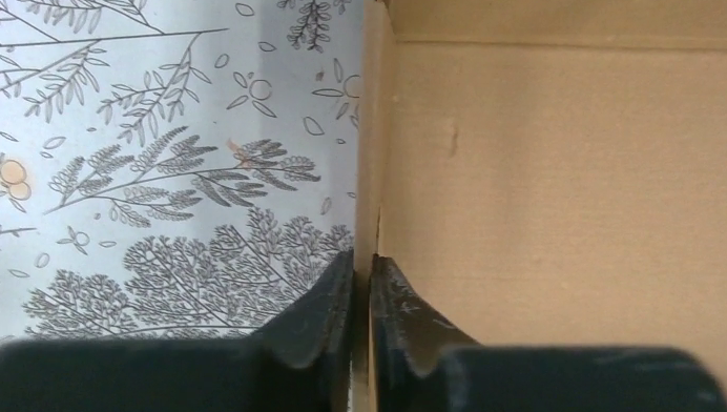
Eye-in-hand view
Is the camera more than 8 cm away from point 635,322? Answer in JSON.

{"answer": true}

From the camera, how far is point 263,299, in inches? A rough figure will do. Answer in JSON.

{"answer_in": 8}

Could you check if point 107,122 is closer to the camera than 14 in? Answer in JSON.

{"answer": true}

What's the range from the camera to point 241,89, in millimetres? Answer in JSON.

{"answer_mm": 174}

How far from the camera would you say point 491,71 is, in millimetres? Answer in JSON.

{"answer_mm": 174}

